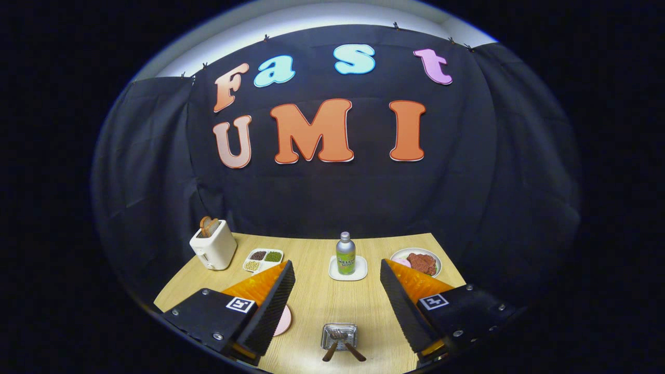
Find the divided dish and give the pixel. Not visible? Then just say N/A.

[263, 259]

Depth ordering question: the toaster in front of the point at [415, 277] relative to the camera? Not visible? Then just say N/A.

no

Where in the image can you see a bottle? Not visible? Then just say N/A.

[345, 253]

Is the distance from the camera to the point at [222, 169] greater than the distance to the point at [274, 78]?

yes

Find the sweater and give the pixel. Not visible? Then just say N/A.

N/A

